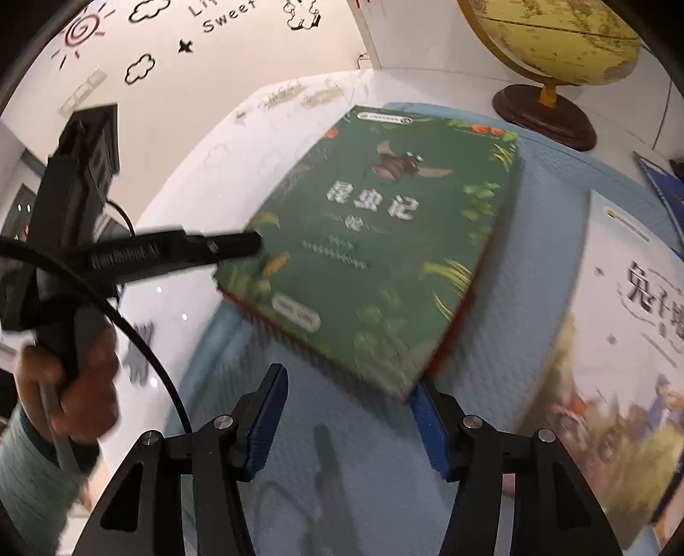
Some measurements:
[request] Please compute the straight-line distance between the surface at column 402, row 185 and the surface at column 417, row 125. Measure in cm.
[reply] 7.9 centimetres
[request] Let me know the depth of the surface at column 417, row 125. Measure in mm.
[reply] 180 millimetres
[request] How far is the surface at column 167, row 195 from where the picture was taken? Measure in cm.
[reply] 37.5 centimetres
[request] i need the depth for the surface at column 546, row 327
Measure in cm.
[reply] 11.6 centimetres
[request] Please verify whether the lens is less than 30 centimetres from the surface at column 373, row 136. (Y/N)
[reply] Y
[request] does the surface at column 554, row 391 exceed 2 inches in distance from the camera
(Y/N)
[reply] Y
